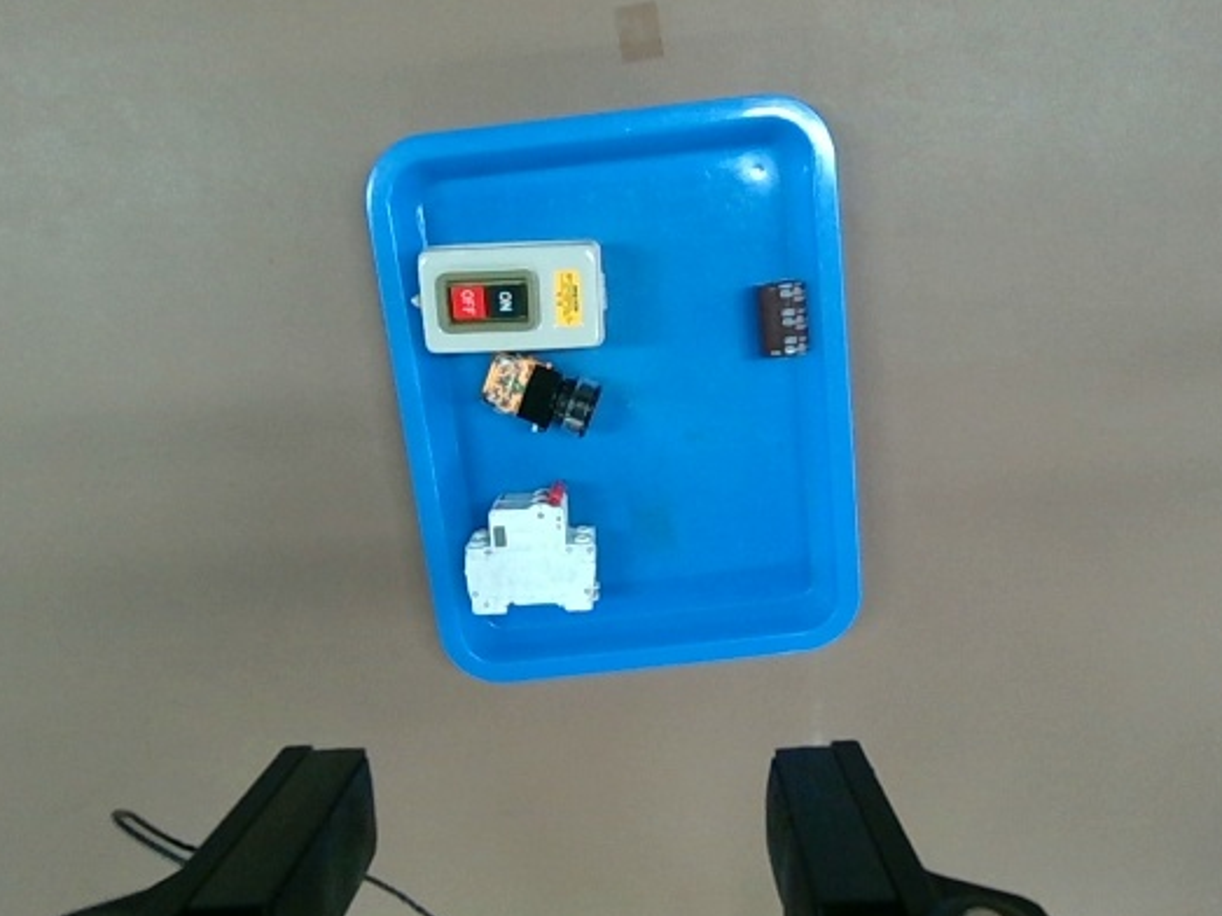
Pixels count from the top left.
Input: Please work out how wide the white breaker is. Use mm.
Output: 79 mm.
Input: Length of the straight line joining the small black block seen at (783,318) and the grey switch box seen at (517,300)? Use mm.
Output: 153 mm.
